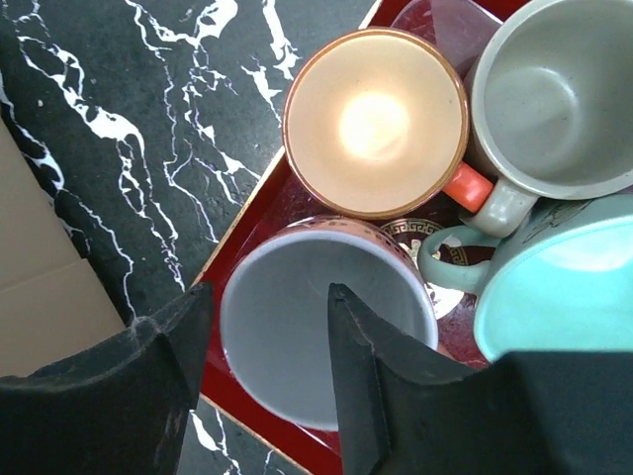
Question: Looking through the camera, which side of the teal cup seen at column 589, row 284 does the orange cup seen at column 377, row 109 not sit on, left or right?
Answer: Right

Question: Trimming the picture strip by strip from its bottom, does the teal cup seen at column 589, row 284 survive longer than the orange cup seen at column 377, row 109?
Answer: No

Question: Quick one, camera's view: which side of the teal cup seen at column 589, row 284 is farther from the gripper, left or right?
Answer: Right

